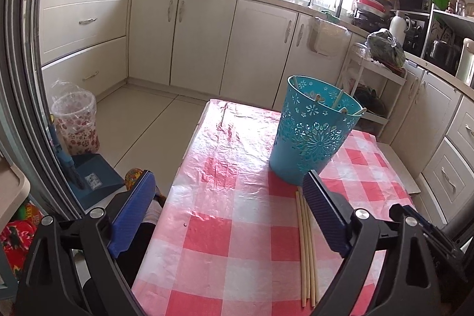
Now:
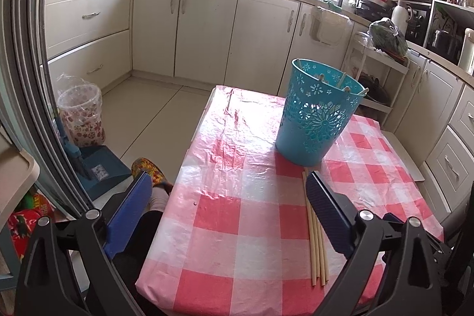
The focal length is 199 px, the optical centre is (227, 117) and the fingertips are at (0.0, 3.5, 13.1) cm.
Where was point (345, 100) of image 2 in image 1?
[341, 121]
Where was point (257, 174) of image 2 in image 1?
[249, 194]
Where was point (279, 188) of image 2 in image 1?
[271, 209]
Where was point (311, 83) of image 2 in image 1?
[307, 104]
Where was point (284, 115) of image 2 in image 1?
[278, 134]
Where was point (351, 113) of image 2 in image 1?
[347, 133]
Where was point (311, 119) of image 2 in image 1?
[306, 139]
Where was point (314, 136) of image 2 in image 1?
[308, 157]
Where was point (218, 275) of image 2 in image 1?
[207, 296]
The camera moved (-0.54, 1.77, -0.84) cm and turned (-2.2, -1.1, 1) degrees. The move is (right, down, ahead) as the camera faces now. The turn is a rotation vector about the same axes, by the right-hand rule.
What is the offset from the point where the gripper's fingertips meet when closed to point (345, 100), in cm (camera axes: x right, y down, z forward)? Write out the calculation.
Match in image 1: (341, 121)
Lens distortion: too large to triangulate
Depth by eye: about 24.3 cm
Right of the camera: about 16.4 cm
Down from the camera: about -2.4 cm
From the fingertips = (right, down, depth) - fingertips = (16.4, -2.4, 24.3) - (0.0, 3.5, 13.1) = (16.4, -5.9, 11.2) cm
Would the fingertips close on that exact spot? no
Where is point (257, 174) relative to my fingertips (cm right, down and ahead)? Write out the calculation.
Match in image 1: (249, 194)
Lens distortion: too large to triangulate
Depth by eye: about 30.3 cm
Right of the camera: about 4.7 cm
Down from the camera: about 8.9 cm
From the fingertips = (right, down, depth) - fingertips = (4.7, 8.9, 30.3) - (0.0, 3.5, 13.1) = (4.7, 5.4, 17.2) cm
Would the fingertips close on that exact spot? no
